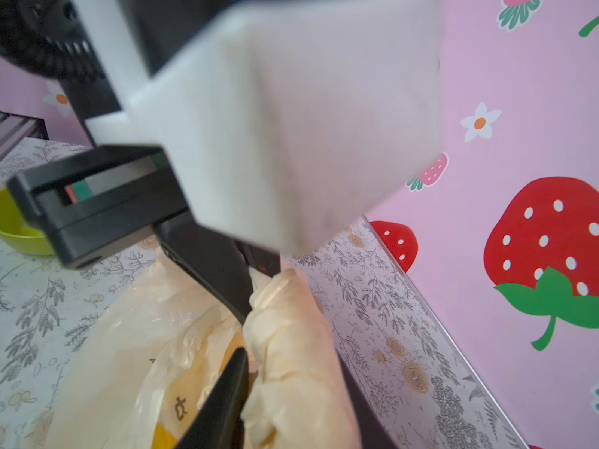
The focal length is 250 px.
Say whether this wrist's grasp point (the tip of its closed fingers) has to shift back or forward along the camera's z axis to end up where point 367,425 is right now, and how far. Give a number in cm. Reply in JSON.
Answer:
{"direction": "back", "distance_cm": 3.3}

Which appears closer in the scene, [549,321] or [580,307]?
[580,307]

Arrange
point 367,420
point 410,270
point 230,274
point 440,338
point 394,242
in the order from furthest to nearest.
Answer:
point 394,242 → point 410,270 → point 440,338 → point 230,274 → point 367,420

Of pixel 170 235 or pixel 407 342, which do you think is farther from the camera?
pixel 407 342

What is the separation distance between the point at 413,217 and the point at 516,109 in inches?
9.43

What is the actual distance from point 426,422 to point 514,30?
1.878ft

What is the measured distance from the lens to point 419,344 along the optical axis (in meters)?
0.42

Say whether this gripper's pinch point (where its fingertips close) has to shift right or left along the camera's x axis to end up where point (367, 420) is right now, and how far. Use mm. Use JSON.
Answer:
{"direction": "right", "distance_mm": 23}

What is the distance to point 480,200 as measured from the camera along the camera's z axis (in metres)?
0.46

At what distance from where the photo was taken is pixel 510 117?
0.43 m

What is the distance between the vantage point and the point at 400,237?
0.60 m

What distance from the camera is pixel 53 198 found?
0.218ft

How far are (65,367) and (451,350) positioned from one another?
52.6 centimetres

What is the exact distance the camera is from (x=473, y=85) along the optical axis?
0.48 meters

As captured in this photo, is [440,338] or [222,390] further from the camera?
[440,338]

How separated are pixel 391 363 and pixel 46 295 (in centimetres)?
44.9

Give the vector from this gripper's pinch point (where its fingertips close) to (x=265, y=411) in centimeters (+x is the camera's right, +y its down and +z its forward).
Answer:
(-0.1, -0.7, -3.5)

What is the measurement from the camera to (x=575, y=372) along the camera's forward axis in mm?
349

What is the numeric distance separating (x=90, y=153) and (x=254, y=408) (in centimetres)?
8.2

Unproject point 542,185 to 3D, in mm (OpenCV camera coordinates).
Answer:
(355, -54, 388)

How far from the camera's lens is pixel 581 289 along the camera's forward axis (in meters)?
0.35

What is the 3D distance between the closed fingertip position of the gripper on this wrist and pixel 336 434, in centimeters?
4.1

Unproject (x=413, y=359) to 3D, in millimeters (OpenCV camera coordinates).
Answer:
(171, 190, 396)

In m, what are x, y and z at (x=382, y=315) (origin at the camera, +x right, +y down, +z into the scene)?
(0.139, 0.144, 0.438)

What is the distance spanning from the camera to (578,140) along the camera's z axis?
0.36 m

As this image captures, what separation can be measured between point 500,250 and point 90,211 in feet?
1.73

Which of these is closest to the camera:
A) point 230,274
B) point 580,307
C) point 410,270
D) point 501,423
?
point 230,274
